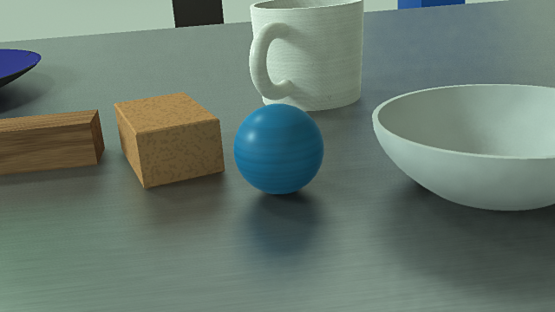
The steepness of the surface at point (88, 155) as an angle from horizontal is 90°.
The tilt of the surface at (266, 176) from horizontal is 75°.
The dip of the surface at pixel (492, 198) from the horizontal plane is 46°.
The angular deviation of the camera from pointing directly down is 70°.
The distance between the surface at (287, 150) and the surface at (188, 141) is 6.0 cm.
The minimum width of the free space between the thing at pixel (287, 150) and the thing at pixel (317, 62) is 7.3 cm.
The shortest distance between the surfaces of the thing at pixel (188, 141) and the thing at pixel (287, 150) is 1.9 cm.
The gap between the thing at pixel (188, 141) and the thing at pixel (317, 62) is 3.9 cm.
